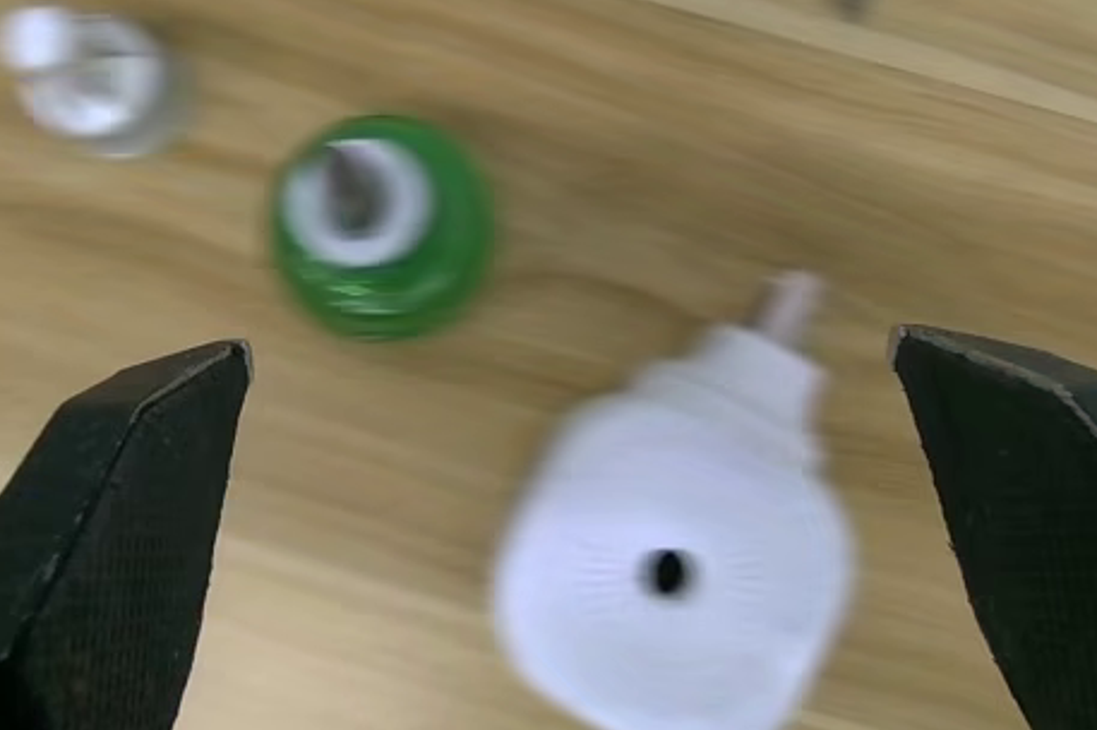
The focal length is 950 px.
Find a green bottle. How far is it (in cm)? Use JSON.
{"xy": [380, 202], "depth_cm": 18.0}
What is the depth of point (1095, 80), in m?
0.202
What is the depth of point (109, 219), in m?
0.199
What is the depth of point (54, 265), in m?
0.198
